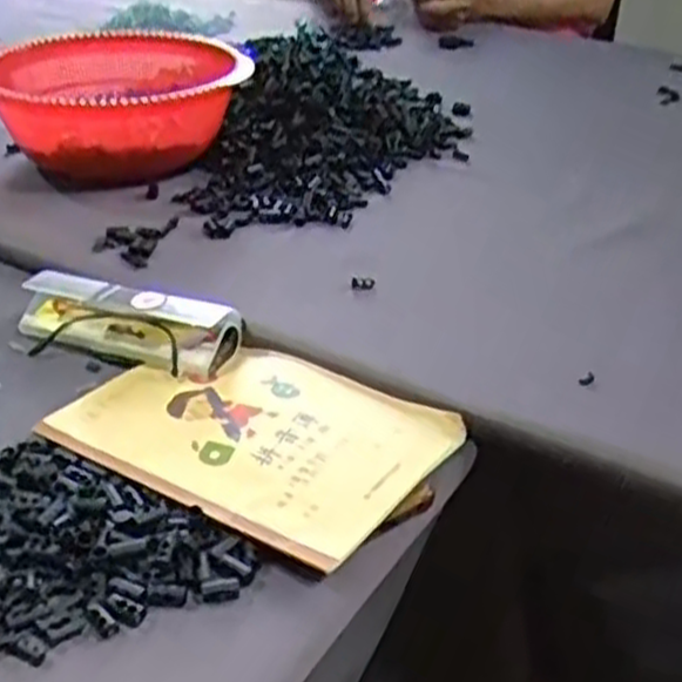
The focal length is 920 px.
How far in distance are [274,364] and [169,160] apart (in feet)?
1.031

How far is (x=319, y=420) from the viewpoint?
21.22 inches

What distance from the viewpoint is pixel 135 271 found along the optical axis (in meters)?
0.690

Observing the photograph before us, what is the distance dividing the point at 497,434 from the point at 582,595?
143 mm

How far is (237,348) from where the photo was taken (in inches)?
23.93

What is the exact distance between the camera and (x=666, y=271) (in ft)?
2.767

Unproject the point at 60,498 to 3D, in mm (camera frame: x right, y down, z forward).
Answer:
(-146, 82, 476)

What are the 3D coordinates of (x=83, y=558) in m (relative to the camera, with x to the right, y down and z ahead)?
(-0.125, 0.106, 0.443)

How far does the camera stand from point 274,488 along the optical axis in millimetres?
491

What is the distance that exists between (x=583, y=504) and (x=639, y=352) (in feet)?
1.454

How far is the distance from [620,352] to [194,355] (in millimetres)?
516

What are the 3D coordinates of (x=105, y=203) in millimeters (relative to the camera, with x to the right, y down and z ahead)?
(-210, -122, 823)

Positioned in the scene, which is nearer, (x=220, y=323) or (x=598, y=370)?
(x=220, y=323)

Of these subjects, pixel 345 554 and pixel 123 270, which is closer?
pixel 345 554

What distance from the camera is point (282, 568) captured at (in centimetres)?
44.4

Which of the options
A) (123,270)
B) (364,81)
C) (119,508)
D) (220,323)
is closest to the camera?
(119,508)

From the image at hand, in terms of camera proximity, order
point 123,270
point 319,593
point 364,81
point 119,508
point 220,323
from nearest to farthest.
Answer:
point 319,593 < point 119,508 < point 220,323 < point 123,270 < point 364,81

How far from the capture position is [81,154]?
795 millimetres

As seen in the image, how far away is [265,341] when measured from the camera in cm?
60.9

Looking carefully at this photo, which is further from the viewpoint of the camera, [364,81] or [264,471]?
[364,81]

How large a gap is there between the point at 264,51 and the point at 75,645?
0.663 m

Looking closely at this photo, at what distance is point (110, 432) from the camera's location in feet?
1.736

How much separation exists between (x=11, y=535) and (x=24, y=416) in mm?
132
